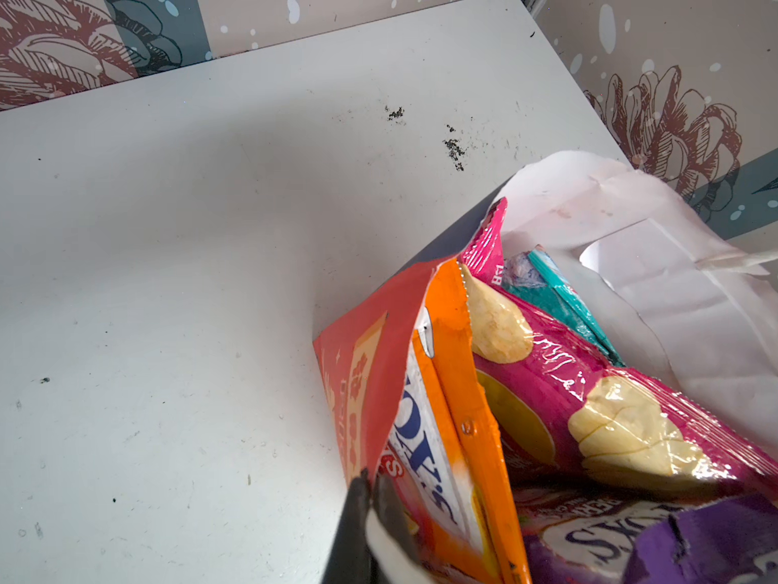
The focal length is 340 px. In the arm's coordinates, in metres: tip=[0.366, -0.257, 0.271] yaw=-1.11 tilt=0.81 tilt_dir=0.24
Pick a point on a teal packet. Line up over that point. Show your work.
Teal packet: at (535, 282)
Going straight down, the gripper lands at: (303, 442)
Offset right in the picture ≈ 0.103 m
Offset up in the picture ≈ 0.083 m
Picture right, in the arm's axes = (cos(yaw), sin(yaw)) = (cos(-1.11), sin(-1.11)) = (0.445, -0.896)
Picture up, in the arm's axes = (-sin(yaw), cos(yaw)) = (0.896, 0.445)
Move = offset right * picture right + offset up * picture up = 0.103 * (0.445, -0.896) + 0.083 * (0.896, 0.445) = (0.120, -0.055) m
New position = tip + move = (0.366, -0.257) + (0.120, -0.055) = (0.486, -0.312) m
Distance to move = sqrt(0.120^2 + (-0.055)^2) = 0.132 m
Already lined up (within 0.02 m)? 0.132 >= 0.02, so no
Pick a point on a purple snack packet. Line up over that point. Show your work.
Purple snack packet: at (616, 551)
Going straight down, the gripper lands at: (303, 442)
Offset right in the picture ≈ 0.080 m
Offset up in the picture ≈ -0.019 m
Picture right, in the arm's axes = (cos(yaw), sin(yaw)) = (cos(-1.11), sin(-1.11)) = (0.445, -0.896)
Picture up, in the arm's axes = (-sin(yaw), cos(yaw)) = (0.896, 0.445)
Move = offset right * picture right + offset up * picture up = 0.080 * (0.445, -0.896) + (-0.019) * (0.896, 0.445) = (0.019, -0.080) m
New position = tip + move = (0.366, -0.257) + (0.019, -0.080) = (0.385, -0.337) m
Distance to move = sqrt(0.019^2 + (-0.080)^2) = 0.082 m
Already lined up (within 0.02 m)? 0.082 >= 0.02, so no
